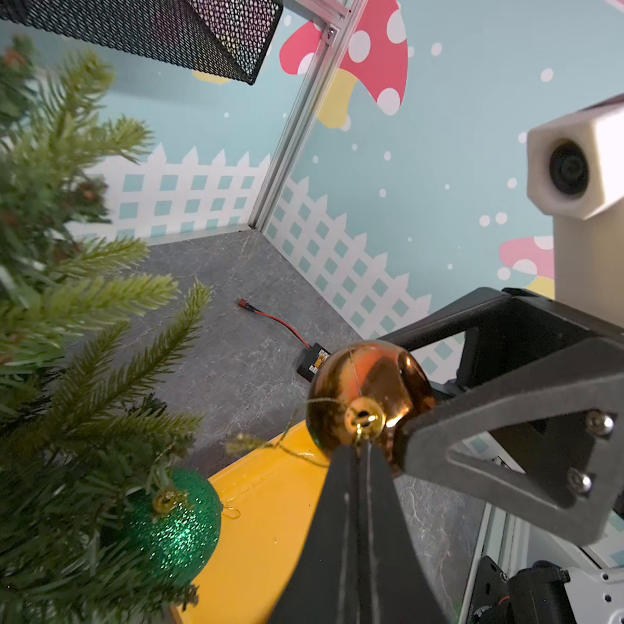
Operator: Would a robot that believes the orange-gold ball at pixel (368, 393) is further right than the glittery green ball at pixel (178, 536) in this view be mistaken?
Robot: No
Operator: Turned a quarter turn clockwise, would the orange-gold ball at pixel (368, 393) sit above the glittery green ball at pixel (178, 536) in the picture?
Robot: No
